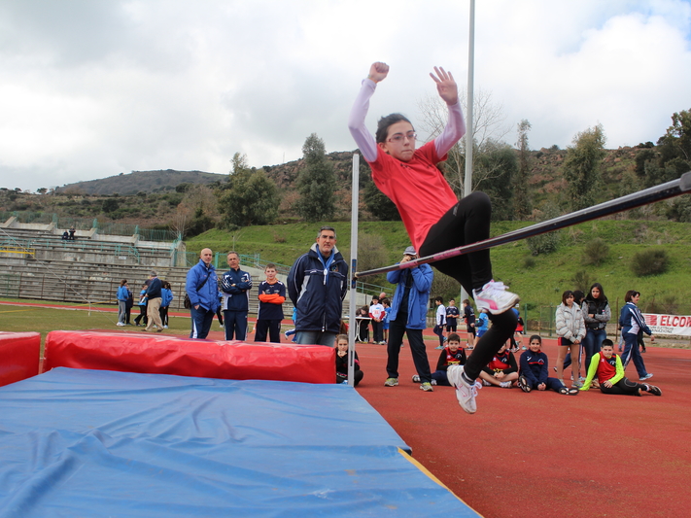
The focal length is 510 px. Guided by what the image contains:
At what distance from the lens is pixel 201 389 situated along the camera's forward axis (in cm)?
384

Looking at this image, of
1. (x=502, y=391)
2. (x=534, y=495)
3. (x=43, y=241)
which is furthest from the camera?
(x=43, y=241)

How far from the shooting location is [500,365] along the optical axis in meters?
7.08

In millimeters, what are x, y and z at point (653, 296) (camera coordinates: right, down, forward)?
(13897, 1708, 23319)

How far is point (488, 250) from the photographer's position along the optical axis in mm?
2644

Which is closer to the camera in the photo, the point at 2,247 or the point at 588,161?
the point at 2,247

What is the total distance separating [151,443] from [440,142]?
2.28m

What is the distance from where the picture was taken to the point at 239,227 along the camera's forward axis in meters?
45.1

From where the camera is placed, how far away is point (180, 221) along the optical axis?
49.0 metres

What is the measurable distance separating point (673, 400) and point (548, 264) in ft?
80.6

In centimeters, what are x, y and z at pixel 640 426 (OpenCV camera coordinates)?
(269, 152, 470)

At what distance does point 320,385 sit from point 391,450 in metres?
1.70

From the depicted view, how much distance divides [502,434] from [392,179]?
2438mm

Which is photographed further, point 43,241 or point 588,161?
point 588,161

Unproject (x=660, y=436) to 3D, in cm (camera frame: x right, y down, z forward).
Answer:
(262, 148, 430)

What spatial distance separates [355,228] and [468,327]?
8334mm

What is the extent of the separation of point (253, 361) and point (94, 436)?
75.8 inches

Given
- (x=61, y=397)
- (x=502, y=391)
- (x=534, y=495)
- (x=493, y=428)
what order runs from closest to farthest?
(x=534, y=495)
(x=61, y=397)
(x=493, y=428)
(x=502, y=391)

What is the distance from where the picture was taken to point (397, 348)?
6308 millimetres

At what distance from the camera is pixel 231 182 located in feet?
164

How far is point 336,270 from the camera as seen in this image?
207 inches

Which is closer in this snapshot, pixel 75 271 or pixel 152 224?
pixel 75 271

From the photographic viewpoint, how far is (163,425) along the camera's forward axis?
110 inches
